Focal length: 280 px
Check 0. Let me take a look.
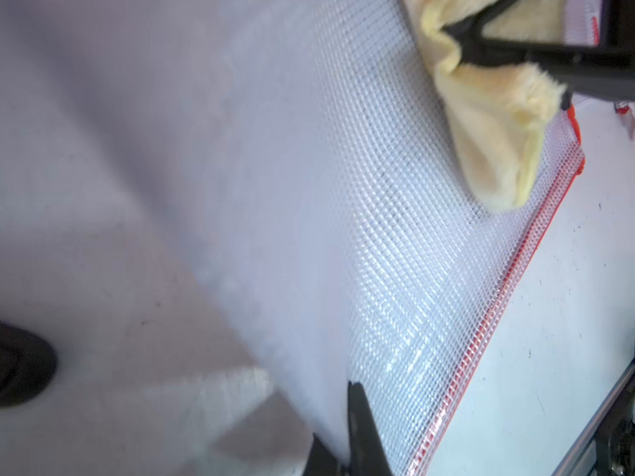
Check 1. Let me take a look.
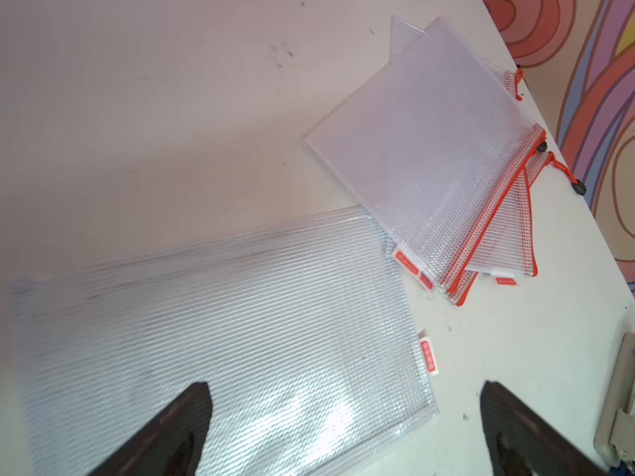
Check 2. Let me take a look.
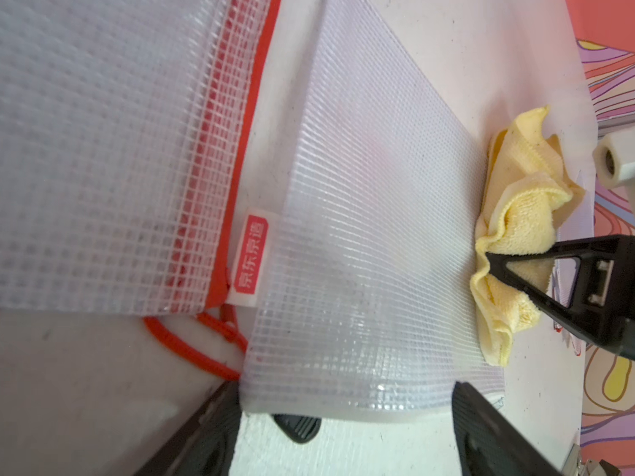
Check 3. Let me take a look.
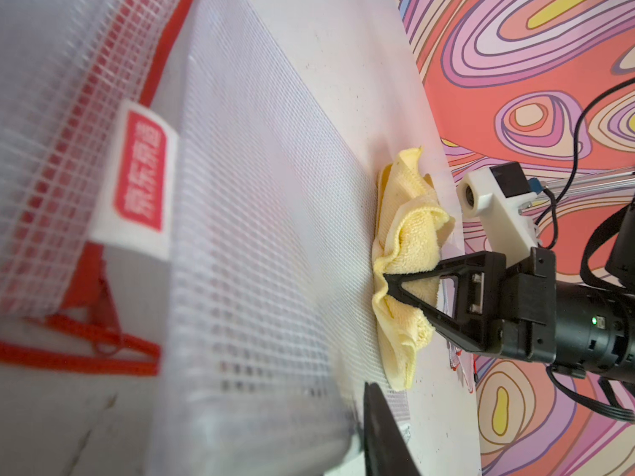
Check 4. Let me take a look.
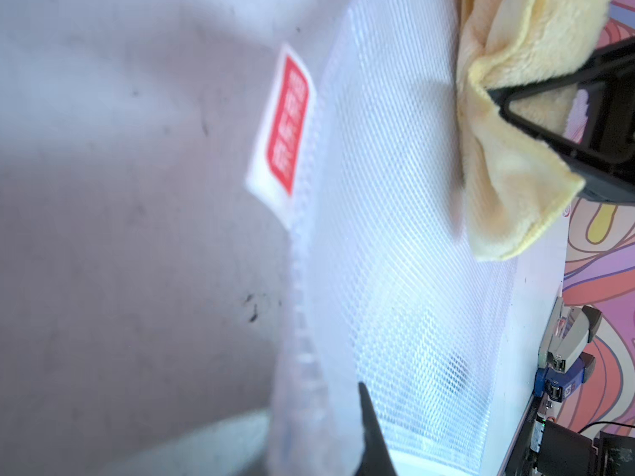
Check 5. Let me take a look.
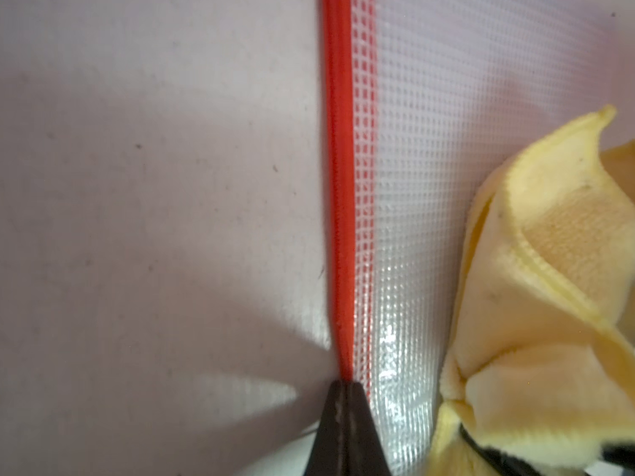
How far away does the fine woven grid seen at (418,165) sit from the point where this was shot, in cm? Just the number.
9.3
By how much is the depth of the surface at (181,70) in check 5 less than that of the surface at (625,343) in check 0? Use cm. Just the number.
22.0
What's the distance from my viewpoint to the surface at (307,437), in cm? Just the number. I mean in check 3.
7.1
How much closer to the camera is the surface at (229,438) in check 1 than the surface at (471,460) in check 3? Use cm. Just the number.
28.6
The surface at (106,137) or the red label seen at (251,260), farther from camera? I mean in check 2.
red label seen at (251,260)
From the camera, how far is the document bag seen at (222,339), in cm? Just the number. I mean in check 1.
19.4
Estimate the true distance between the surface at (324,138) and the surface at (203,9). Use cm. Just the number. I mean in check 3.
8.6
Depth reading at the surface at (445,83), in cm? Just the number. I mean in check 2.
17.8
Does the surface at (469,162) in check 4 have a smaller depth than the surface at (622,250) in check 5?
no
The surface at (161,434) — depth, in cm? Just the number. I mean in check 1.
7.5
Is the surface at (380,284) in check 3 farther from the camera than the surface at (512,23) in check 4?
yes
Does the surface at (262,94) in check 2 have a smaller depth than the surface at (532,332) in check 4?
yes
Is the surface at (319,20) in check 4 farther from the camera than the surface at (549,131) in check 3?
no
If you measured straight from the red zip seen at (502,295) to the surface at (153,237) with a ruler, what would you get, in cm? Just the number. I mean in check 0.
17.6
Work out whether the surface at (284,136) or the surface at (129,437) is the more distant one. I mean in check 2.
surface at (284,136)
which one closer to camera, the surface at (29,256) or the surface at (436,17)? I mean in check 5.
surface at (29,256)
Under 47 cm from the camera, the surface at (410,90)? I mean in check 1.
yes
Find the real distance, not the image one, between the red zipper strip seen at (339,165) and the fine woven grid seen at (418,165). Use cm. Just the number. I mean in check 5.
2.9
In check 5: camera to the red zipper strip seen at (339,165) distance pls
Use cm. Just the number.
8.3
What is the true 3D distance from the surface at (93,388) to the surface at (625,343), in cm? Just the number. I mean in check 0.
45.6
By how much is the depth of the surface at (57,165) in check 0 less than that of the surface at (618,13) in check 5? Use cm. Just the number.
6.1
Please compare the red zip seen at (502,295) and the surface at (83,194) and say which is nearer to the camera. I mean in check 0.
surface at (83,194)
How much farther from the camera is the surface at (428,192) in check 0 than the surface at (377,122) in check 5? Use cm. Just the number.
3.1
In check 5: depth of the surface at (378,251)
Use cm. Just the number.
9.5
